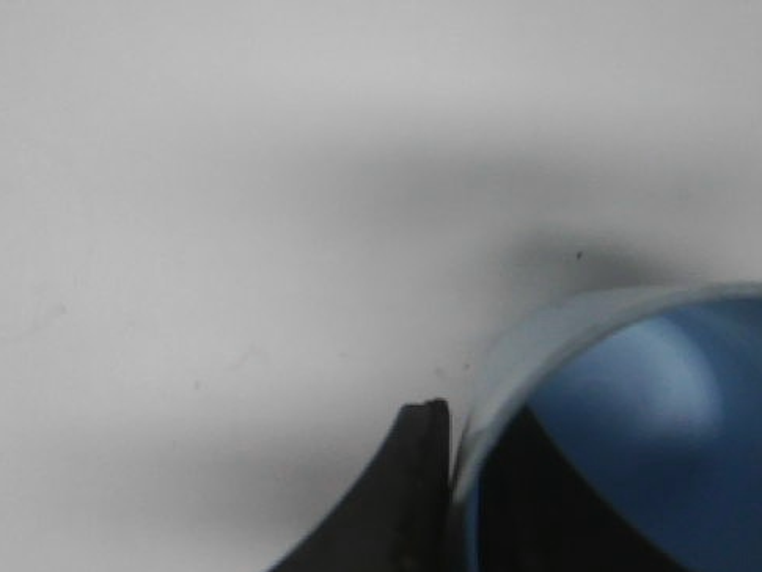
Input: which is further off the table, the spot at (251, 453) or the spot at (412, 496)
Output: The spot at (412, 496)
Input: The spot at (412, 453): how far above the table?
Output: 8.0 cm
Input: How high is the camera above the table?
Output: 18.2 cm
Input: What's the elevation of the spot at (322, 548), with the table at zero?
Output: 10.5 cm
